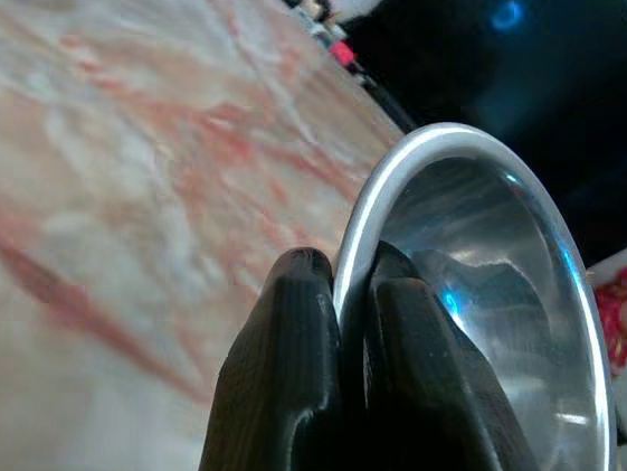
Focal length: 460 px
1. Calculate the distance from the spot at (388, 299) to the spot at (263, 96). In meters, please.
approx 0.488 meters
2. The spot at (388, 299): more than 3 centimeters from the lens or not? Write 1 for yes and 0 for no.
1
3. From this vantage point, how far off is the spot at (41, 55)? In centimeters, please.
Looks like 30.7 centimeters.
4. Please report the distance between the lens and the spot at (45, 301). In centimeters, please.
It's 21.2 centimeters away.
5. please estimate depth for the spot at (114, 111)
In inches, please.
Around 12.8 inches.
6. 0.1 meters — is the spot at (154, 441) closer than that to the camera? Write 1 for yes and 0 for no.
0
